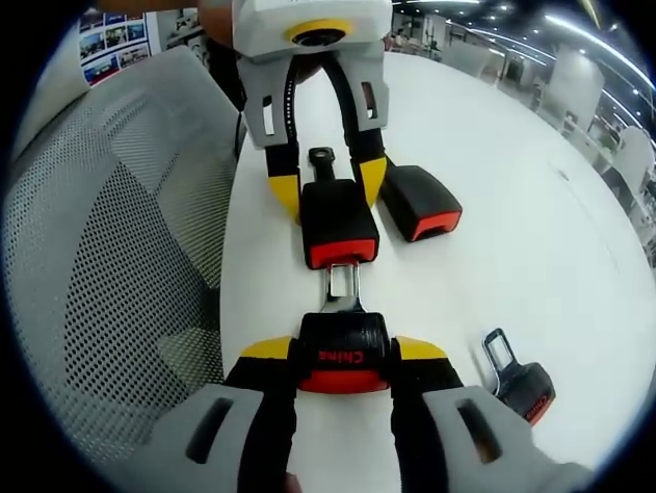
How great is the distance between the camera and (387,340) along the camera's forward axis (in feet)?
0.362

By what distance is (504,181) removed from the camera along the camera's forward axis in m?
0.227

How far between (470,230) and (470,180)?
9.0 centimetres

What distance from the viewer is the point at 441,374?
6.6cm

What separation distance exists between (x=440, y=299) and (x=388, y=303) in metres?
0.040

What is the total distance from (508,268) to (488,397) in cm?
15.9

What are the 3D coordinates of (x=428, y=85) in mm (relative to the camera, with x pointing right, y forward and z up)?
(278, 447, 452)

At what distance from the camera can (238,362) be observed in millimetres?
79

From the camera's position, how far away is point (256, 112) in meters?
0.114

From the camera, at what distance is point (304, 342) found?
112mm

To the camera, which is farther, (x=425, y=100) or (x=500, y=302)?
(x=425, y=100)

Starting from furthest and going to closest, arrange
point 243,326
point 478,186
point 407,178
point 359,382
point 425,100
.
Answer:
point 425,100
point 478,186
point 407,178
point 243,326
point 359,382

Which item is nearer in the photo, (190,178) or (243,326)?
(243,326)

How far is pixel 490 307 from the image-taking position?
13.3 cm

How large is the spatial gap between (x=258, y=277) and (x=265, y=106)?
0.388 ft

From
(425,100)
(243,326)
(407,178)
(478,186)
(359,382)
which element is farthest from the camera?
(425,100)

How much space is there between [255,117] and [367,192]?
99mm

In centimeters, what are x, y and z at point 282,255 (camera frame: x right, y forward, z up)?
(-3.5, 16.7, -0.7)

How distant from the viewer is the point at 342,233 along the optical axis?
0.143 metres

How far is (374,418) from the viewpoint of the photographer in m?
0.098

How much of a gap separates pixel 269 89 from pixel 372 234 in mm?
114

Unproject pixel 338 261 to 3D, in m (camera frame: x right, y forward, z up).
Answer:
(0.007, 0.150, -0.010)

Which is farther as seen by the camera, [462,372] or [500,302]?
[500,302]
